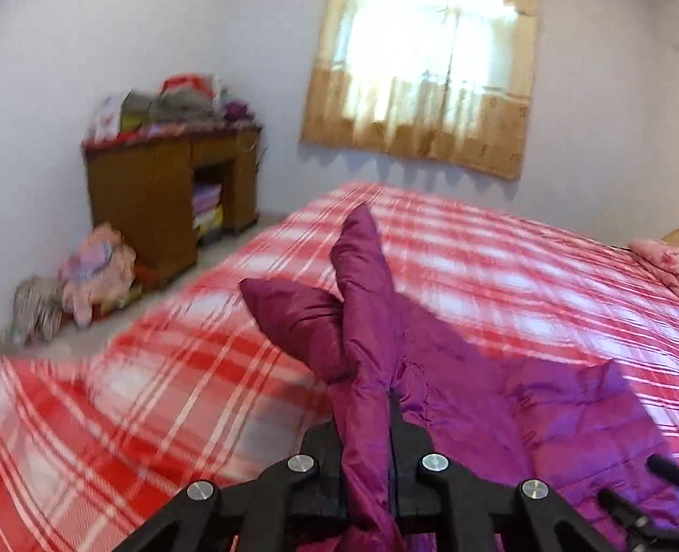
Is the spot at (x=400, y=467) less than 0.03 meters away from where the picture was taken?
Nope

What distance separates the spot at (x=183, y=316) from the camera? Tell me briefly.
Its depth is about 0.395 meters.

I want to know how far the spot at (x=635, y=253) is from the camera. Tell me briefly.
The depth is 1.026 meters.

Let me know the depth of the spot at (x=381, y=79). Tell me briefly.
That's 1.886 meters.

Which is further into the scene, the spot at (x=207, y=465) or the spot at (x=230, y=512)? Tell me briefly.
The more distant is the spot at (x=207, y=465).

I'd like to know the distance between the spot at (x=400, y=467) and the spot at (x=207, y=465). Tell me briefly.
About 0.215 meters, straight-line.

